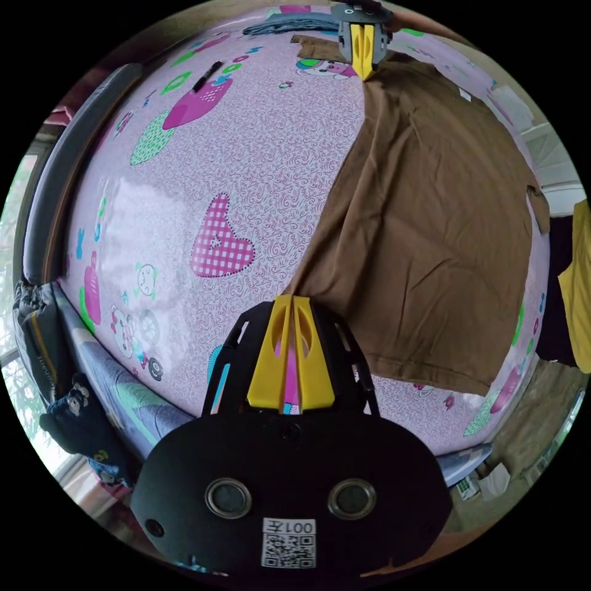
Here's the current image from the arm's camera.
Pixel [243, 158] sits 0.159 metres from the camera.
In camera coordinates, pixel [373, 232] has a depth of 0.167 metres.
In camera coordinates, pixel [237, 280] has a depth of 0.187 metres.
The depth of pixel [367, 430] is 0.046 metres.
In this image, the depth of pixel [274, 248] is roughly 0.178 metres.
